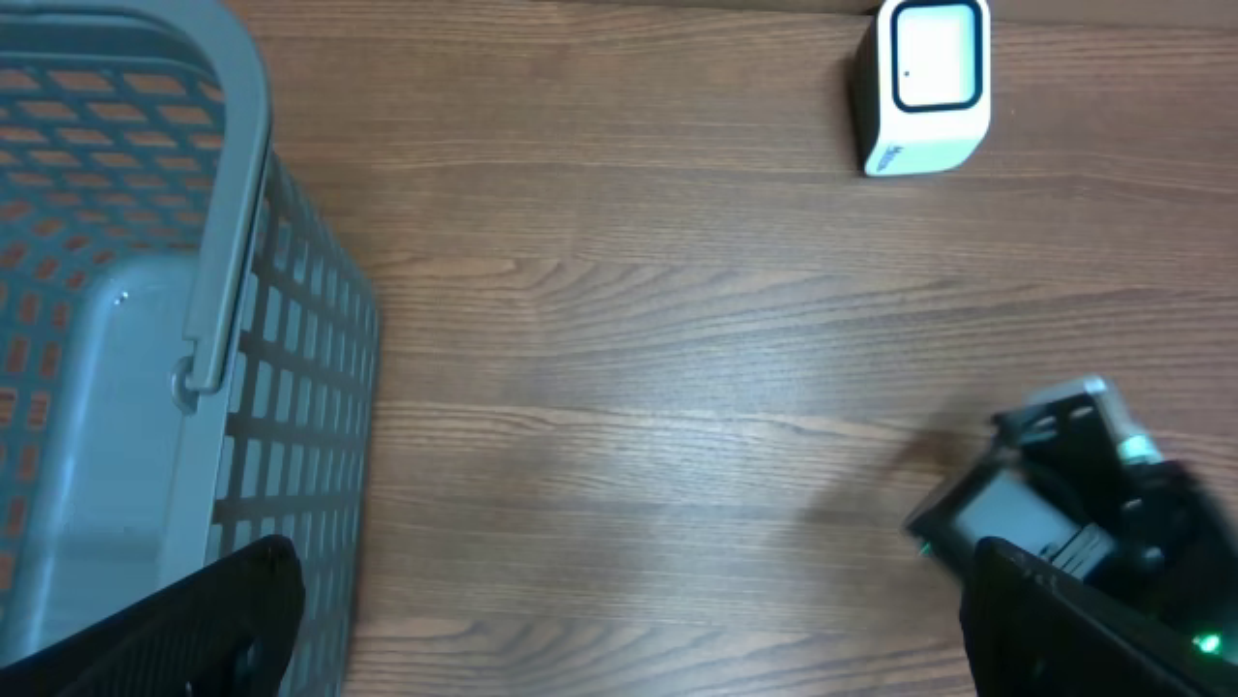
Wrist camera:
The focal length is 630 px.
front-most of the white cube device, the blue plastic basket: The blue plastic basket
